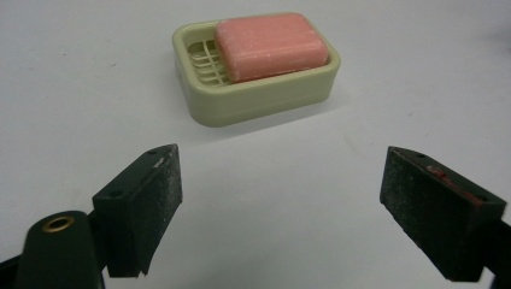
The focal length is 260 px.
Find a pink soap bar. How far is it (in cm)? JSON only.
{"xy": [270, 45], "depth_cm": 18.7}
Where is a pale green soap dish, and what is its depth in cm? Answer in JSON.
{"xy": [225, 104], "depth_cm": 18.1}
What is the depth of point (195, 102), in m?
0.183
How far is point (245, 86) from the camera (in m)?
0.178
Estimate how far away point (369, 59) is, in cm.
26.4
